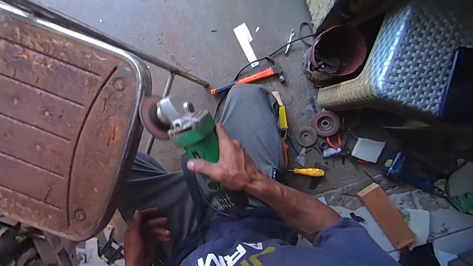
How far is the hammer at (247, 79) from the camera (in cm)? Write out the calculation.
Edge pixels: (210, 91), (282, 69)
Actual size across the line of sight ≈ 27.1 cm
Apparent size = √((282 − 210)² + (91 − 69)²) = 75 px
Focal length ≈ 200 px
Depth = focal length × actual size / apparent size = 200 × 27.1 / 75 = 72.3 cm
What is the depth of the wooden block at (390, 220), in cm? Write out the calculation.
Edge pixels: (366, 186), (408, 246)
Actual size across the line of sight ≈ 27.1 cm
Apparent size = √((408 − 366)² + (246 − 186)²) = 73 px
Depth = focal length × actual size / apparent size = 200 × 27.1 / 73 = 74.2 cm
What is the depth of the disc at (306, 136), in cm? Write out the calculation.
Edge pixels: (295, 136), (317, 136)
Actual size across the line of sight ≈ 8.0 cm
Apparent size = 317 − 295 = 22 px
Depth = focal length × actual size / apparent size = 200 × 8.0 / 22 = 72.7 cm
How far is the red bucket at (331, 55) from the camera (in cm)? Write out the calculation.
Edge pixels: (304, 56), (366, 56)
Actual size across the line of sight ≈ 19.7 cm
Apparent size = 366 − 304 = 62 px
Depth = focal length × actual size / apparent size = 200 × 19.7 / 62 = 63.5 cm
